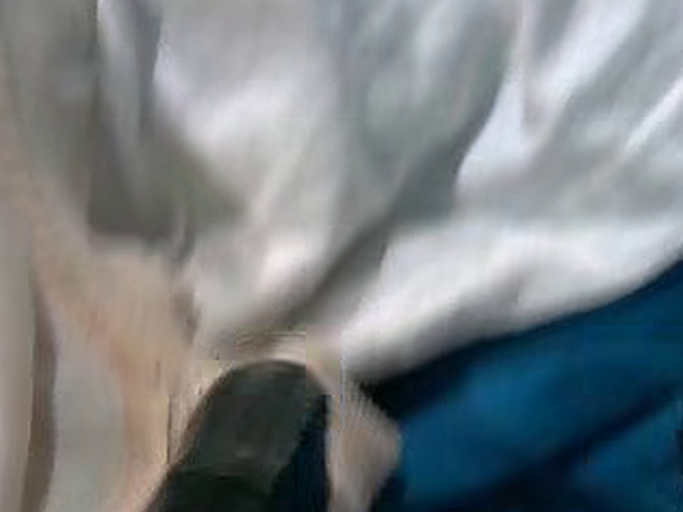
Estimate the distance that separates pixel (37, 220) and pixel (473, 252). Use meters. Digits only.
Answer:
0.063
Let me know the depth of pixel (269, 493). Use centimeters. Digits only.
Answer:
7.2
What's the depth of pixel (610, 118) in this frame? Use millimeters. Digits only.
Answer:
132
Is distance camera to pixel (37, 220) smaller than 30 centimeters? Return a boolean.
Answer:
true
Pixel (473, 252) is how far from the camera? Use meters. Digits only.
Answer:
0.137
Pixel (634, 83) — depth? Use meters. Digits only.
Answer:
0.130
